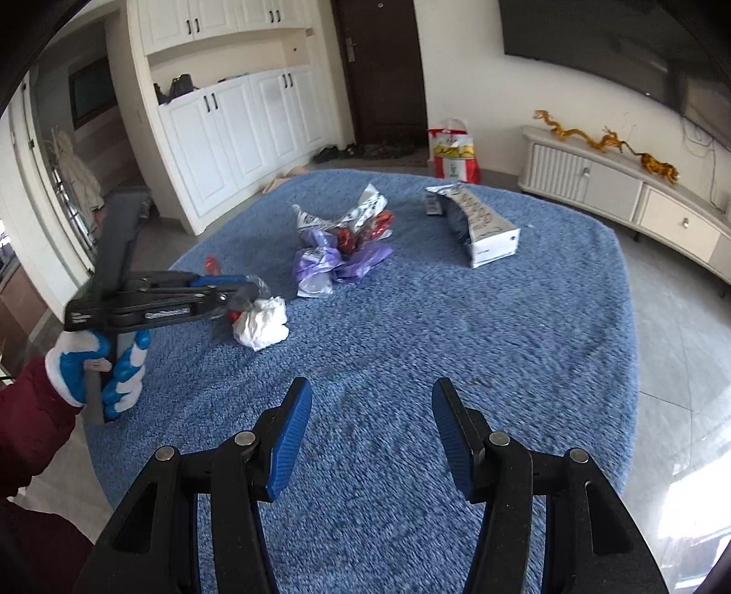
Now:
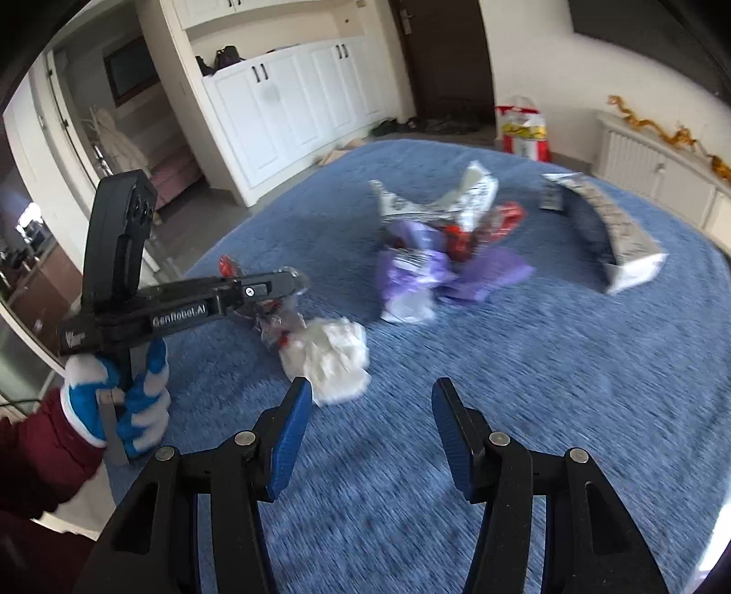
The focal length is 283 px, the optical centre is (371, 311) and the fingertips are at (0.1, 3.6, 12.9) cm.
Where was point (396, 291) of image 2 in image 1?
[304, 275]
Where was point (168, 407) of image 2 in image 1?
[143, 377]
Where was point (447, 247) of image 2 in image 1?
[338, 244]
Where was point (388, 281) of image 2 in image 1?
[299, 269]
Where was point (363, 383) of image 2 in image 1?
[284, 334]
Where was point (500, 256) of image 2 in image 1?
[373, 246]
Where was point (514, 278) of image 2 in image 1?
[379, 258]
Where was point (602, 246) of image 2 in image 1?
[464, 233]
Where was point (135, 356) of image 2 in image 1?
[124, 337]
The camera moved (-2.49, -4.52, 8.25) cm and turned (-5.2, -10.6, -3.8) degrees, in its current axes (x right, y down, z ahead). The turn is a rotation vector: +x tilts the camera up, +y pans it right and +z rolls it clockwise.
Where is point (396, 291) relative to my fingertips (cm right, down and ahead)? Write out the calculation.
Same point in image 1: (304, 275)
Lens distortion: small
Corrected for the turn = (304, 275) rotated by (5.2, 10.6, 3.8) degrees = (360, 247)
Parallax in y = 247 - 291 = -44 px
Pixels from centre = 247 - 311 = -64 px
Depth = (focal length · move down - pixels from centre · move ahead) / parallax = (283 · (-4.52) - (-64) · 8.25) / (-44) = (-1279.16 - (-528)) / (-44) = -751.16 / (-44) = 17.1 cm
Right of the camera = (x - centre x) · depth / focal length = (396 - 371) · 17.1 / 283 = 1.5 cm
Down from the camera = (y - centre y) · depth / focal length = (291 - 311) · 17.1 / 283 = -1.2 cm
Offset = (right, down, depth) - fingertips = (1.5, -1.2, 17.1) - (0.1, 3.6, 12.9) = (1.4, -4.8, 4.2) cm
Between the fingers? no
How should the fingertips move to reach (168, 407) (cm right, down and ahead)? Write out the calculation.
Same point in image 1: (143, 377)
Lens distortion: too large to triangulate
Depth ≈ 18.2 cm
Right of the camera ≈ -17.1 cm
Down from the camera ≈ 8.1 cm
Offset = (right, down, depth) - fingertips = (-17.1, 8.1, 18.2) - (0.1, 3.6, 12.9) = (-17.2, 4.5, 5.3) cm
Between the fingers? no
